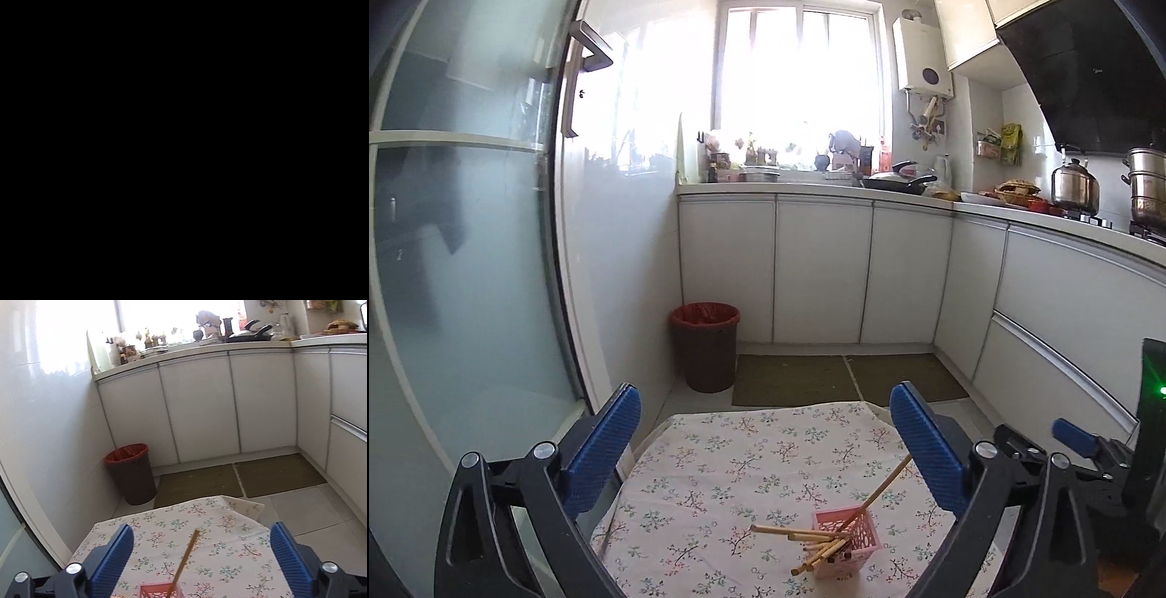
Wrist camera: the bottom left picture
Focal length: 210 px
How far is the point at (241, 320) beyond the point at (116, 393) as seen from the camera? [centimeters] 27 centimetres.
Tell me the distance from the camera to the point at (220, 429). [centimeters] 125 centimetres.
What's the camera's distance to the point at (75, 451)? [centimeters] 88 centimetres.
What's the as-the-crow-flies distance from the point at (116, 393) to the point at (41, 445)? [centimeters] 64 centimetres.
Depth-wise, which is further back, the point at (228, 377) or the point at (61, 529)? The point at (228, 377).
